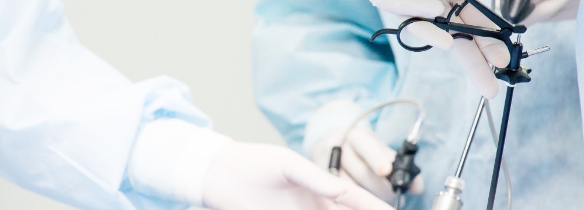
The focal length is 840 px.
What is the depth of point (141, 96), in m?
0.891
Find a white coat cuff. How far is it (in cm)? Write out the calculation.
Pixel: (173, 159)
Opposite edges: (131, 182), (221, 135)
Size in the image = sqrt((221 - 131)^2 + (182 - 135)^2) = 102 px
Physical size ≈ 10.7 cm
Depth = focal length * physical size / size in the image = 840 * 10.7 / 102 = 88.1 cm
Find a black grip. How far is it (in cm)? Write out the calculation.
Pixel: (404, 168)
Opposite edges: (396, 191), (410, 142)
Size in the image = sqrt((410 - 396)^2 + (191 - 142)^2) = 51 px
Physical size ≈ 5.3 cm
Depth = focal length * physical size / size in the image = 840 * 5.3 / 51 = 87.3 cm
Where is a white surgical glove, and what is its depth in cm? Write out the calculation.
Pixel: (354, 151)
Opposite edges: (313, 115), (419, 193)
Size in the image = sqrt((419 - 313)^2 + (193 - 115)^2) = 132 px
Physical size ≈ 15.2 cm
Depth = focal length * physical size / size in the image = 840 * 15.2 / 132 = 96.7 cm
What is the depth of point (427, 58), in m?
0.927
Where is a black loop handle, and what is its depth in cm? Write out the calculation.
Pixel: (407, 46)
Opposite edges: (374, 33), (472, 38)
Size in the image = sqrt((472 - 374)^2 + (38 - 33)^2) = 98 px
Physical size ≈ 8.4 cm
Depth = focal length * physical size / size in the image = 840 * 8.4 / 98 = 72.0 cm
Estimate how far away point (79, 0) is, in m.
1.245
